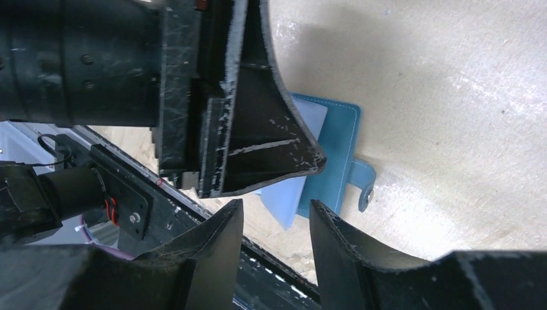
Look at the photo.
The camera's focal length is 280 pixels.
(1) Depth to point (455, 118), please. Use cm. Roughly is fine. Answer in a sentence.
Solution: The distance from the camera to point (455, 118) is 19 cm.
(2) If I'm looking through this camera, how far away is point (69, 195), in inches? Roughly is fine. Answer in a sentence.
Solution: The depth of point (69, 195) is 13 in.
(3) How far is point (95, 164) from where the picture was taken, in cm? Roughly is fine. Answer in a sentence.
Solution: Relative to the camera, point (95, 164) sits at a depth of 37 cm.
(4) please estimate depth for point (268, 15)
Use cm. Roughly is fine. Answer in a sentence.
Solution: The camera is separated from point (268, 15) by 11 cm.
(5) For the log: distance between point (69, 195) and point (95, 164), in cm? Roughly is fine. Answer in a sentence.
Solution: Point (69, 195) and point (95, 164) are 5 cm apart.
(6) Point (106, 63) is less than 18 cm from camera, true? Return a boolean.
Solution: true
